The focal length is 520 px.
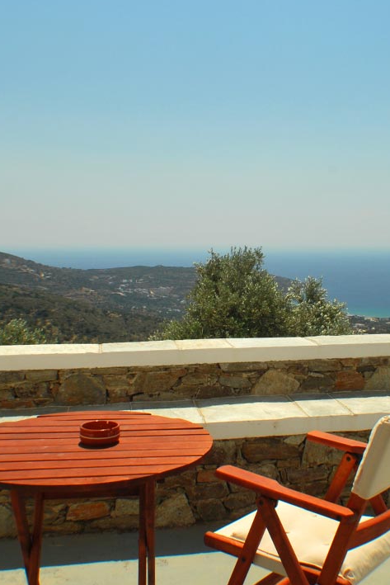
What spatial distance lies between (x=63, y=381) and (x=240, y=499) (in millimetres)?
1218

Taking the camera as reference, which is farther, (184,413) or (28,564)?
(184,413)

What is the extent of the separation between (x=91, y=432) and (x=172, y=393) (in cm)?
134

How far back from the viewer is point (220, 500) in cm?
291

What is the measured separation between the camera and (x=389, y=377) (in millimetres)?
3471

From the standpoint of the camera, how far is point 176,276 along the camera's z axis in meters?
30.4

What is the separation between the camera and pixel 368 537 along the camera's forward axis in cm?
157

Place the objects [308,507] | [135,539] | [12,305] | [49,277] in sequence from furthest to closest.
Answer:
[49,277]
[12,305]
[135,539]
[308,507]

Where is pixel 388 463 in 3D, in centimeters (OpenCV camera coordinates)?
(54, 47, 147)

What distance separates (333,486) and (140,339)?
11.8 metres

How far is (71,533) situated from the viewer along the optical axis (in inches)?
108

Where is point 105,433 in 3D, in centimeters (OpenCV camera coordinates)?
(-33, 52, 192)

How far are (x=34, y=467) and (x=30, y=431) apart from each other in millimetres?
385

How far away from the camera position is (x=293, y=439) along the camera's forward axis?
2.95 m

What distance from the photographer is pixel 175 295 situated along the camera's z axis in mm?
26056

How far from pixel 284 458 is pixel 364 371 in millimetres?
868

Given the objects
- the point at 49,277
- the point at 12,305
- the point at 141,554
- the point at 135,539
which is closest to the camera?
the point at 141,554

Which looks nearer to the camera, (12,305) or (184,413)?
(184,413)

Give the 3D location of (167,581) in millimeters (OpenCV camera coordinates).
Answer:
(-122, 1284, 2344)

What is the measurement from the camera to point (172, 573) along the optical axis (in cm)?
241

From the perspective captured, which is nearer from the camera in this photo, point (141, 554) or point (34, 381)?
point (141, 554)

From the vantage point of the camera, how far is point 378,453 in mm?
1439

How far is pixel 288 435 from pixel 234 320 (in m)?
7.62
